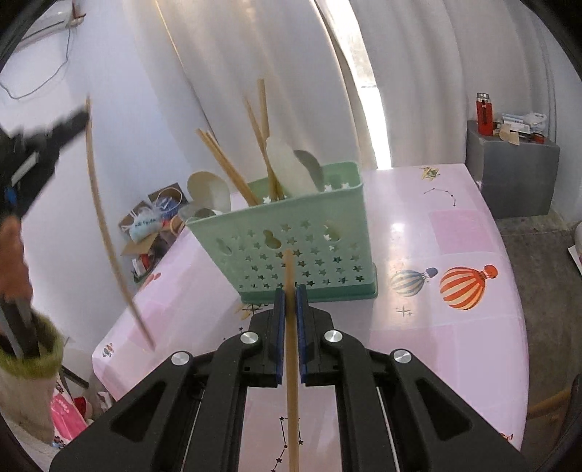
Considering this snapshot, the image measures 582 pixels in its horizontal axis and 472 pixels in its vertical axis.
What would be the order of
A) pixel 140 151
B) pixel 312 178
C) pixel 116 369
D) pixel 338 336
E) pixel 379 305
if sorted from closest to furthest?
pixel 338 336, pixel 312 178, pixel 379 305, pixel 116 369, pixel 140 151

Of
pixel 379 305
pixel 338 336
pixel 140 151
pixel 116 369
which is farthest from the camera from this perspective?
pixel 140 151

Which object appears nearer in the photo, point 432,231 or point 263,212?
point 263,212

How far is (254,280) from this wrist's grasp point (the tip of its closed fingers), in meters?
0.145

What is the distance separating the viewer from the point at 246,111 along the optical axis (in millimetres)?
1080

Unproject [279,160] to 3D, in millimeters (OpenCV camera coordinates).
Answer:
(-7, -63, 169)

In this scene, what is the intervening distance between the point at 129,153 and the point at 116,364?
132.5 cm

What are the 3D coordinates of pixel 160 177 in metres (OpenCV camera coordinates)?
(-0.784, -0.385, 1.178)

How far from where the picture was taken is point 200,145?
1121 mm

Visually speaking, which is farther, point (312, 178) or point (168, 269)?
point (168, 269)

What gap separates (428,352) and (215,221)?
246mm

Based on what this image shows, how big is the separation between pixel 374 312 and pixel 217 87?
4.291 ft

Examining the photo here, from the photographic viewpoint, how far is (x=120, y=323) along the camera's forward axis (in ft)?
1.171

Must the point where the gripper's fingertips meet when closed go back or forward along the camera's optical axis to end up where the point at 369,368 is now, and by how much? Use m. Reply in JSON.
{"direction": "back", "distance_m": 0.069}

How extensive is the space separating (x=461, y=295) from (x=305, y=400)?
0.200m

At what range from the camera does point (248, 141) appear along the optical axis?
47.52 inches

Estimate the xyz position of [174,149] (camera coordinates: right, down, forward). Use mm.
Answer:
(-612, -484, 1020)

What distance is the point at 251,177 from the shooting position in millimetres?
1367

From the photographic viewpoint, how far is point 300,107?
98.1 cm

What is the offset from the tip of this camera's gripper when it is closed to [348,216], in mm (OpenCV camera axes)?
(48, -55, 49)

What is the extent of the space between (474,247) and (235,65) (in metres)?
1.270

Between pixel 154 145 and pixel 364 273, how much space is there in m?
1.293

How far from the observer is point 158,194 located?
1.262 metres

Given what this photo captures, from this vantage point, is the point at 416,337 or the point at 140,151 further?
the point at 140,151

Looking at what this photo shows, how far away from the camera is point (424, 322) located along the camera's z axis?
191 millimetres

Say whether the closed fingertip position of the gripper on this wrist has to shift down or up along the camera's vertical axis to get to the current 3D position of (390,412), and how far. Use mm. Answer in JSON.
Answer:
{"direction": "down", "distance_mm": 21}

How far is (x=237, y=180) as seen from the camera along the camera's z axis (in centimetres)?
23.9
